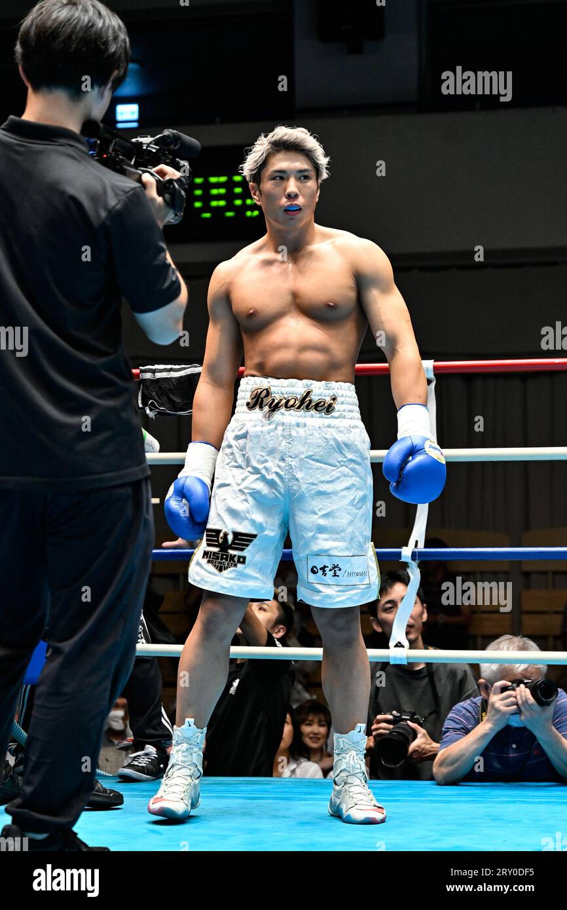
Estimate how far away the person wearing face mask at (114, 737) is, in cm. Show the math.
Edge pixels: (124, 698), (107, 778)
True span ≈ 28.2 cm
Apparent span = √((124 − 107)² + (778 − 698)²) = 82 px
Focal length ≈ 1000 px
Depth = focal length × true span / apparent span = 1000 × 28.2 / 82 = 343.9 cm
